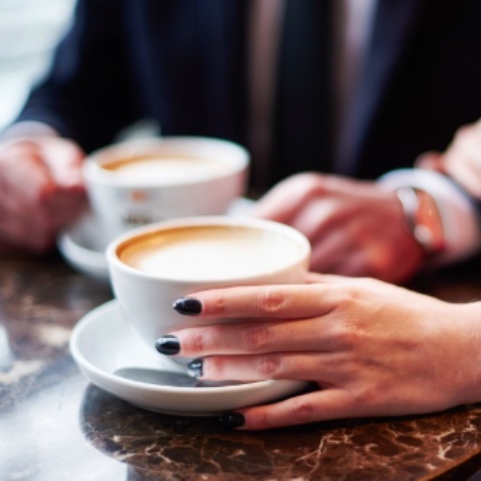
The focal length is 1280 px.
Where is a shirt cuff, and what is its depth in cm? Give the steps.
Pixel: (448, 211)
Opposite edges: (409, 169), (477, 252)
Span in the image = √((477 - 409)² + (252 - 169)²) = 107 px
True span ≈ 7.2 cm
Depth = focal length × true span / span in the image = 1280 × 7.2 / 107 = 86.1 cm
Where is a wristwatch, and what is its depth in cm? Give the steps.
Pixel: (422, 218)
Opposite edges: (408, 187), (438, 252)
Span in the image = √((438 - 408)² + (252 - 187)²) = 72 px
True span ≈ 4.8 cm
Depth = focal length × true span / span in the image = 1280 × 4.8 / 72 = 85.3 cm
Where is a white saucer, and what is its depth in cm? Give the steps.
Pixel: (129, 350)
Opposite edges: (71, 341), (285, 396)
Span in the image = √((285 - 71)² + (396 - 341)²) = 221 px
True span ≈ 11.6 cm
Depth = focal length × true span / span in the image = 1280 × 11.6 / 221 = 67.2 cm
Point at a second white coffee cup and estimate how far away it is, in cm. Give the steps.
Pixel: (163, 181)
Opposite edges: (88, 192), (247, 166)
Span in the image = √((247 - 88)² + (192 - 166)²) = 161 px
True span ≈ 10.5 cm
Depth = focal length × true span / span in the image = 1280 × 10.5 / 161 = 83.5 cm
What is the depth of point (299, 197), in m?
0.82
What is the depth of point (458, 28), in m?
1.03
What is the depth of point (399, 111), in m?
1.04
